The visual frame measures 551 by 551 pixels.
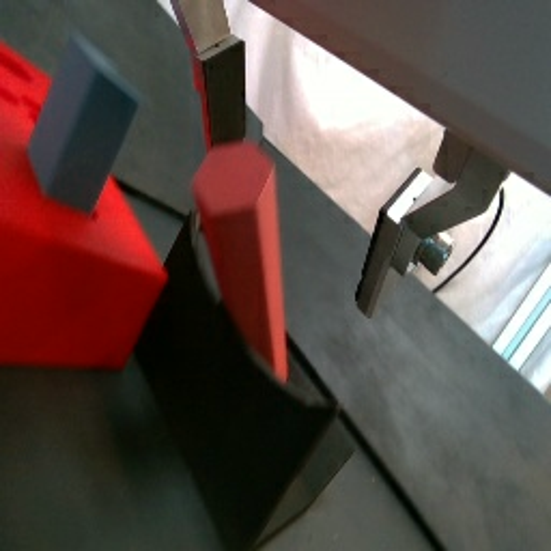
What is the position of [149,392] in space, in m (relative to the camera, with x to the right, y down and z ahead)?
(-0.068, 0.049, 0.191)

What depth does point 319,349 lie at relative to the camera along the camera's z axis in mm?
396

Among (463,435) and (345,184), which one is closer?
(463,435)

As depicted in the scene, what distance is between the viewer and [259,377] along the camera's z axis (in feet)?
0.520

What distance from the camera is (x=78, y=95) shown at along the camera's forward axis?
14.3cm

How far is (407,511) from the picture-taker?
317mm

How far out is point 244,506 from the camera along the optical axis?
153 mm

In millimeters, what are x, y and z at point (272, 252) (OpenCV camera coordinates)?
(1, -8, 153)

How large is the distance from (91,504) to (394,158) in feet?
1.946

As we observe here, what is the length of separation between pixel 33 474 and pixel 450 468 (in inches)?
13.80

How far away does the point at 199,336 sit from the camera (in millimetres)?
181

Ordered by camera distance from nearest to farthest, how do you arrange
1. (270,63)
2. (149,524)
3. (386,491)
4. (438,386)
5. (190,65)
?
(149,524) < (386,491) < (438,386) < (190,65) < (270,63)

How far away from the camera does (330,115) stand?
0.668 metres

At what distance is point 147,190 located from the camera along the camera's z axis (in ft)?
1.361

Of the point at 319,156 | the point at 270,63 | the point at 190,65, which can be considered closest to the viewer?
the point at 190,65

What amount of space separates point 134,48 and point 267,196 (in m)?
0.373

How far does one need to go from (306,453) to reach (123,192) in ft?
1.112

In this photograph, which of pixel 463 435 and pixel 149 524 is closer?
pixel 149 524

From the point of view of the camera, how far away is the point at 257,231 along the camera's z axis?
0.132 meters

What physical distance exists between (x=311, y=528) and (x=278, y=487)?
0.078 metres

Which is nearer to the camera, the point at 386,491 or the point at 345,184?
the point at 386,491

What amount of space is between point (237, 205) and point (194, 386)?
87 millimetres

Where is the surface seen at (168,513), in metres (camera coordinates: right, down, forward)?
(-0.044, 0.078, 0.147)
